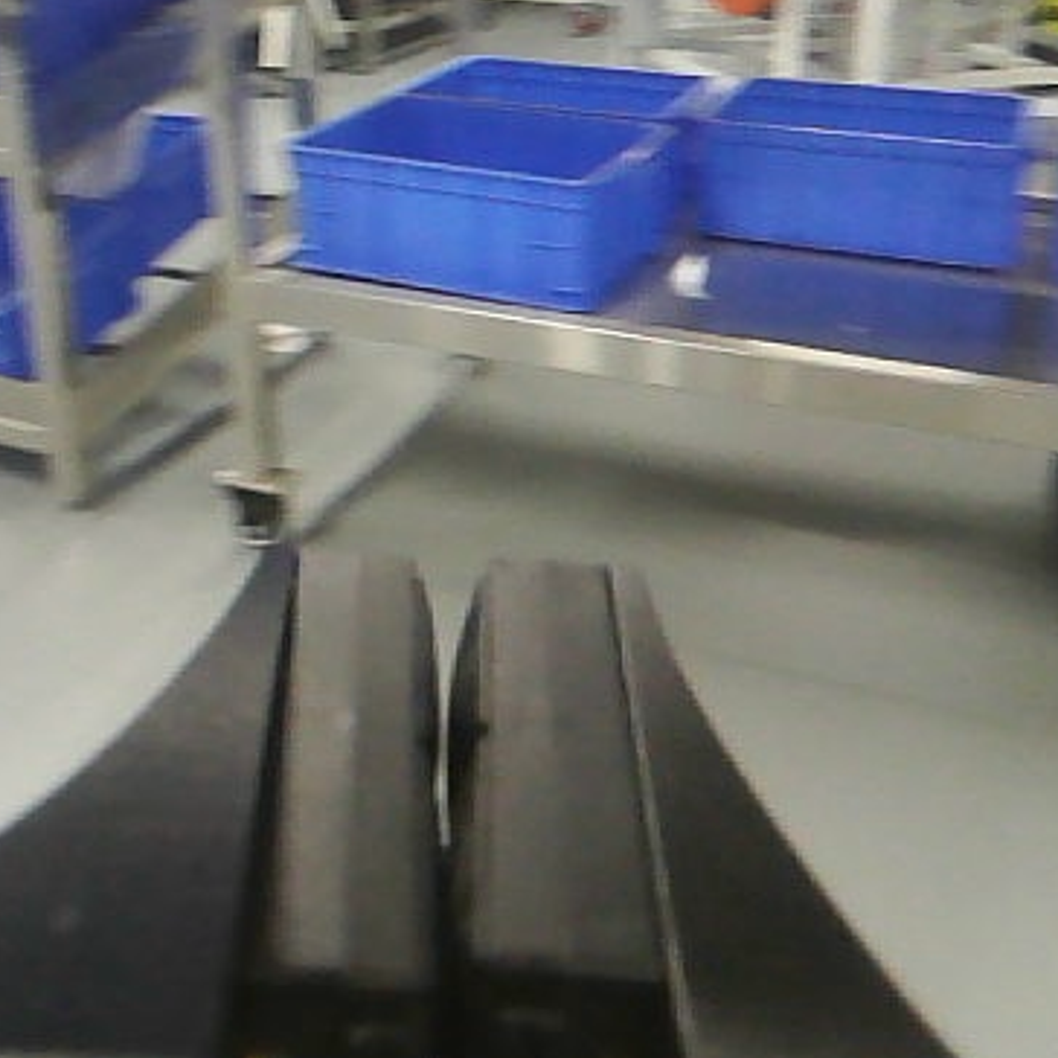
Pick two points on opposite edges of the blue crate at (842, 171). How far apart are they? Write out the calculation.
Actual size: about 37.0 cm
Edges: (705, 162), (1018, 183)
Apparent size = sqrt((1018 - 705)^2 + (183 - 162)^2) = 314 px
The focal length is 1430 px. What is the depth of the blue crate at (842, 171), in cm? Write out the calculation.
Distance = focal length * actual size / apparent size = 1430 * 37.0 / 314 = 168.5 cm
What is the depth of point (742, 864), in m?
0.083
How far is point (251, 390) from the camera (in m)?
1.804
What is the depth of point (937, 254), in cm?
178.4
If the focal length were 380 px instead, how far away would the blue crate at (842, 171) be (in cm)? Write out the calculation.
Distance = focal length * actual size / apparent size = 380 * 37.0 / 314 = 44.8 cm
